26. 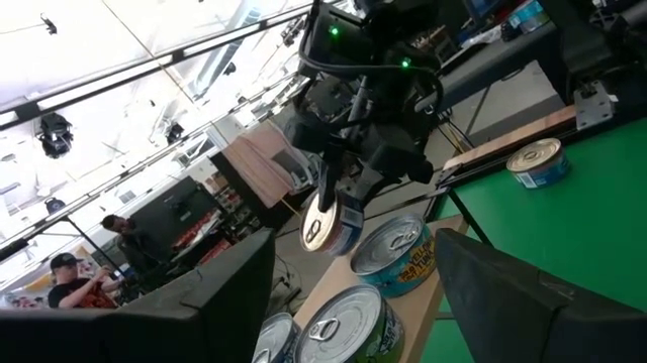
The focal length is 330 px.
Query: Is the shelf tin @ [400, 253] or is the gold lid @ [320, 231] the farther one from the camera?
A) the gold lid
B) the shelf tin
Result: A
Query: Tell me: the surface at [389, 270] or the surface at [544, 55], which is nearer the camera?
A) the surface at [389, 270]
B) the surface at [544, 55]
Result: A
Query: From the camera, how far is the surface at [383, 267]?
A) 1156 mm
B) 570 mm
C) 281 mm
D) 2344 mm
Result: C
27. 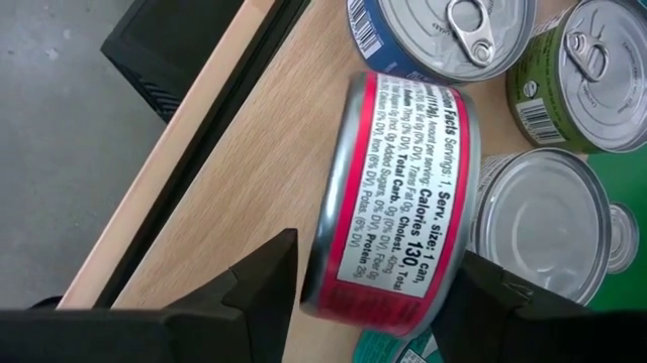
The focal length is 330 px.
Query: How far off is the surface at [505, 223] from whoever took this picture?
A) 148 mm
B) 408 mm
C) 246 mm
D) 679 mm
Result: A
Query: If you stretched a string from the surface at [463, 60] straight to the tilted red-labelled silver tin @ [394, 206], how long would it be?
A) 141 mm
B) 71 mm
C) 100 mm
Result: C
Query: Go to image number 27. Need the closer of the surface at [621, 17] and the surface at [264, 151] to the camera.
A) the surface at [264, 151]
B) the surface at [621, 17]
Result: A
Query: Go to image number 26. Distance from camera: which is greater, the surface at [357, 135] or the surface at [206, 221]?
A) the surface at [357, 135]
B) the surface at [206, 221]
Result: B
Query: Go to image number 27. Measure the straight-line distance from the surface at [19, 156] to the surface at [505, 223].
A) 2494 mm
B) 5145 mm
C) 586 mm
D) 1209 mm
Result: D
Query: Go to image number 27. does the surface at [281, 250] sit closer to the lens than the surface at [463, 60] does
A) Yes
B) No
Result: A
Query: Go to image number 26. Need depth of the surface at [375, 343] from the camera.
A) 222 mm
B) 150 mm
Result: A
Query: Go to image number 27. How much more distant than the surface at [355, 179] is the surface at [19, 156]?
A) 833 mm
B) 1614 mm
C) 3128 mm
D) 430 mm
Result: A
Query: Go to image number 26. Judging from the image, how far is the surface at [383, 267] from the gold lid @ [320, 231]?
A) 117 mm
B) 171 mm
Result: A
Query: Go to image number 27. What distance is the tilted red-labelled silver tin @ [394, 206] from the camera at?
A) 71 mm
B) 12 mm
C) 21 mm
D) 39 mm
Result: A
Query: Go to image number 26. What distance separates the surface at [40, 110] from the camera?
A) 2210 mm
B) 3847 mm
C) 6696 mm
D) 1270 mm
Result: A
